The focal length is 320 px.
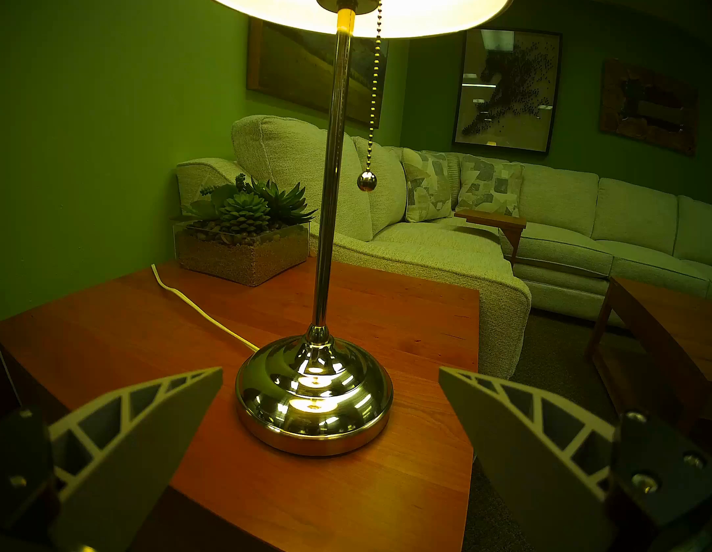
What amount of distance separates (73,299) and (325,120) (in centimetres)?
149.7

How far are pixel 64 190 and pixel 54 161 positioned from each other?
71mm

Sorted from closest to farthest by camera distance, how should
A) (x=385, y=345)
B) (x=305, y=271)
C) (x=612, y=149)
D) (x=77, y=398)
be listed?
1. (x=77, y=398)
2. (x=385, y=345)
3. (x=305, y=271)
4. (x=612, y=149)

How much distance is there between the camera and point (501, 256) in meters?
1.38

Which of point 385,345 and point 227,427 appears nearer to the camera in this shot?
point 227,427

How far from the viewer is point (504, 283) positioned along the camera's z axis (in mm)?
636

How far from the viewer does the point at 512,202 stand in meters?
2.25

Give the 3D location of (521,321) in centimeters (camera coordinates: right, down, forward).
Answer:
(33.1, 8.8, 63.2)

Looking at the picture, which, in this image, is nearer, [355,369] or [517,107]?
[355,369]

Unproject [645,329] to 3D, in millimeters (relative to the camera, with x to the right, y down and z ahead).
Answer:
(1043, 183, 1021)

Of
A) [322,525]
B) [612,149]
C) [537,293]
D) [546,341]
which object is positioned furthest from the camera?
[612,149]

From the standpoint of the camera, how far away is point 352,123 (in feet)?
6.32

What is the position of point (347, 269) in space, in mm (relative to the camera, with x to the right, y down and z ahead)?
(-15, -16, 677)

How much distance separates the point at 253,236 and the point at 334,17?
35.6 centimetres

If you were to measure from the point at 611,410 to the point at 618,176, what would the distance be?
2.03 m

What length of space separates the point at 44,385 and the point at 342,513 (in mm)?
315

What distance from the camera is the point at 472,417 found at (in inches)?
3.50

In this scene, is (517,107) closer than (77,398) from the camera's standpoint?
No

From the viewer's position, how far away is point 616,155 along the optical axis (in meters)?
2.28

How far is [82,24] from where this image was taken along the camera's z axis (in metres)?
0.52

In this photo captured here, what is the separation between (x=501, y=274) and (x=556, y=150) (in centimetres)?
242.6

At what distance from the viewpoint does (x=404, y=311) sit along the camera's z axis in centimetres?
50.9

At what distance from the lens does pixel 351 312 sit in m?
0.49
